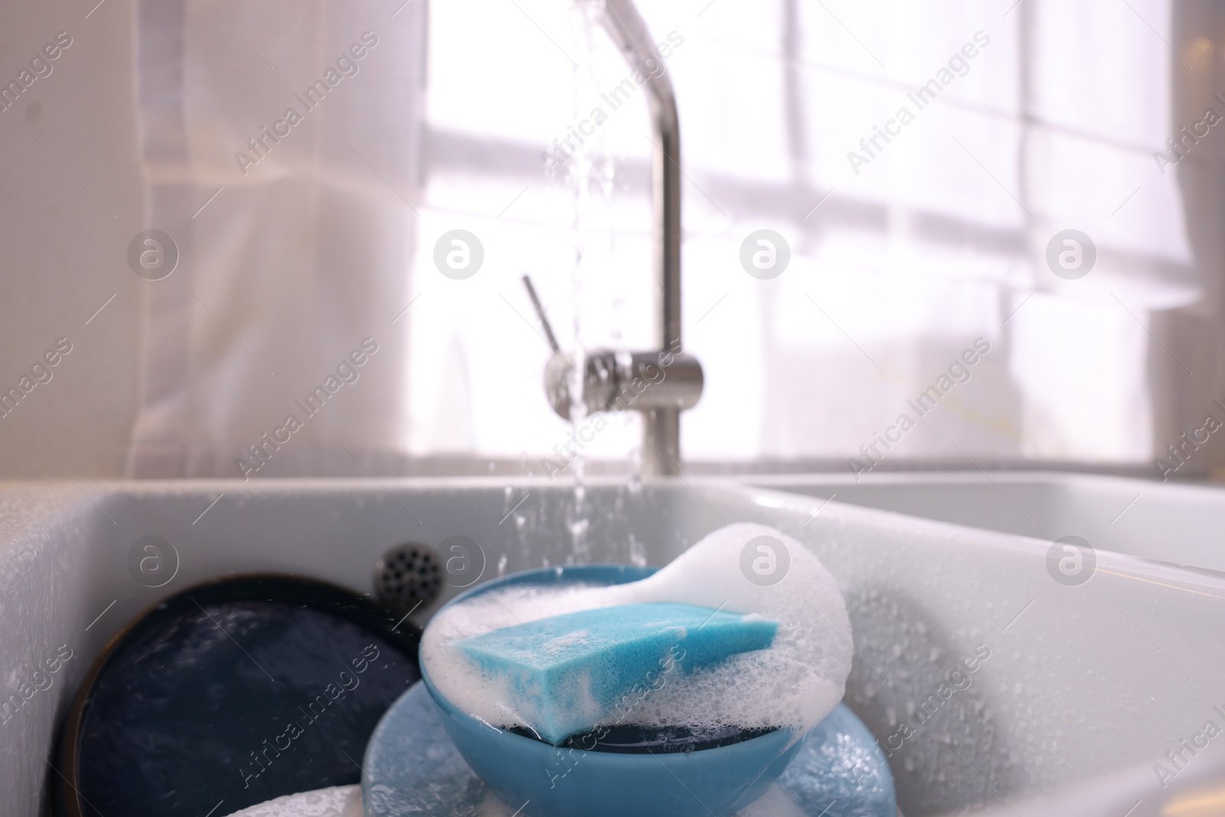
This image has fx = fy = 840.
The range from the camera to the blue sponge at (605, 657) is 10.2 in.
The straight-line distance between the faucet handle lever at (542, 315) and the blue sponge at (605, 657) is 12.7 in.
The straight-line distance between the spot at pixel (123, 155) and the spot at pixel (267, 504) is 13.6 in.
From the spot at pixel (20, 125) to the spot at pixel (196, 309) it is 7.3 in.
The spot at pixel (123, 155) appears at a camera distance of 25.3 in.
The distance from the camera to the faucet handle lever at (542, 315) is 21.5 in.
